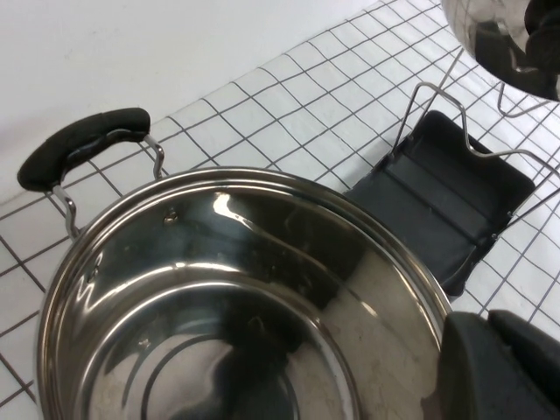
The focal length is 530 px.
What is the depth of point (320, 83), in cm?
62.1
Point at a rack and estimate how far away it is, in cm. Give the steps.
Pixel: (446, 193)
Edge pixels: (401, 120), (509, 227)
Apparent span = √((509 − 401)² + (227 − 120)²) = 152 px
True span ≈ 16.7 cm
Distance from the camera = focal length × true span ÷ apparent span = 530 × 16.7 ÷ 152 = 58.2 cm
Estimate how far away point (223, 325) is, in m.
0.389
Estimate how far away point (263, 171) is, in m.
0.338
